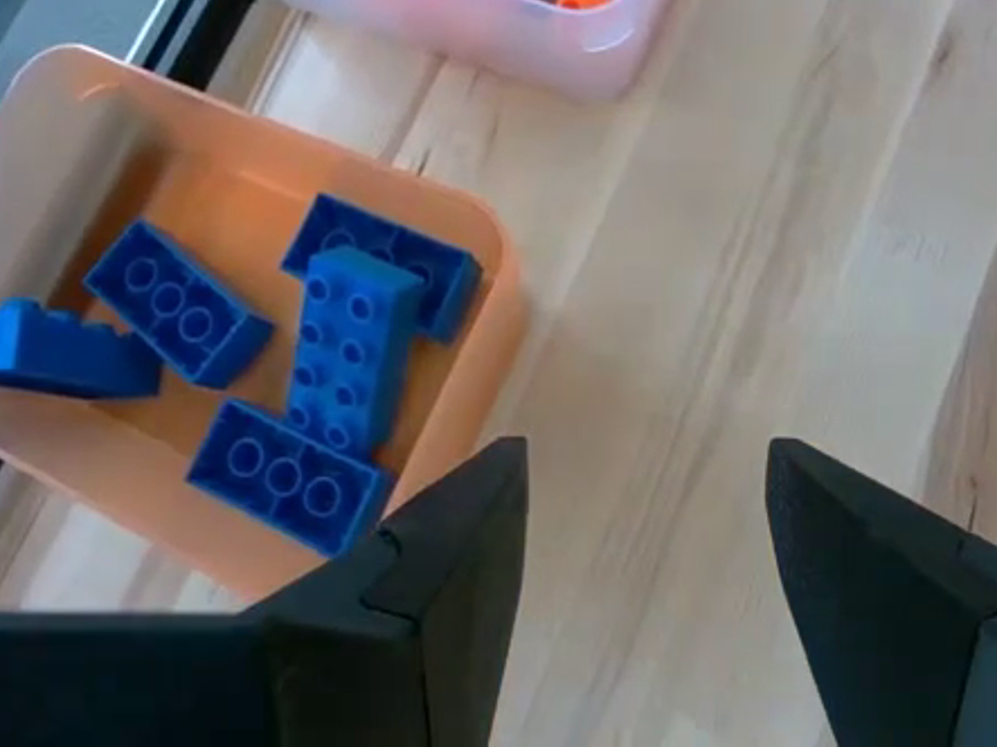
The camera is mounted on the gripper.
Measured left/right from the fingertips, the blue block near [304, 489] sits 109 millimeters to the left.
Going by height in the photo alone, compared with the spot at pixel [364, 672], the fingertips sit higher.
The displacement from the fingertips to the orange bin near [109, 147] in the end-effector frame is 198 millimeters to the left, 33 millimeters up and 192 millimeters forward.
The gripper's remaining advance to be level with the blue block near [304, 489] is 121 millimeters.
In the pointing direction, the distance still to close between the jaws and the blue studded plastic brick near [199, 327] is 155 millimeters.
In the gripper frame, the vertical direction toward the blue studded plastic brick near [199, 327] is down.
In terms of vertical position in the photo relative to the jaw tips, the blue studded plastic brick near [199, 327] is further up.
